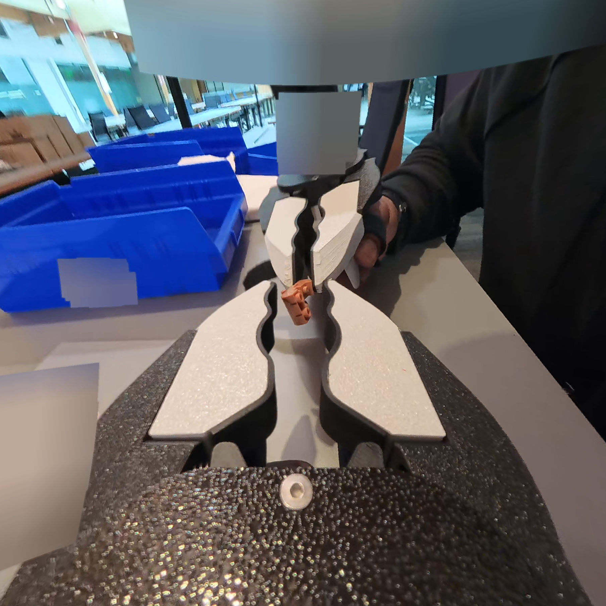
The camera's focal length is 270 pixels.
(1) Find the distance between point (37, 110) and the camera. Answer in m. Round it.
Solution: about 4.59 m
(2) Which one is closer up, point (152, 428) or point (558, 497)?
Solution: point (152, 428)
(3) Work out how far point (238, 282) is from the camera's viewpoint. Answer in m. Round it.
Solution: about 0.33 m
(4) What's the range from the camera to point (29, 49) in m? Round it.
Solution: about 4.47 m
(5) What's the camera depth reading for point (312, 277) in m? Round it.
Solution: about 0.15 m
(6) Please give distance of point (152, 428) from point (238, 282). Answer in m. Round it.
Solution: about 0.28 m
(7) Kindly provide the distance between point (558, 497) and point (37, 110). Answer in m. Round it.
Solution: about 7.26 m
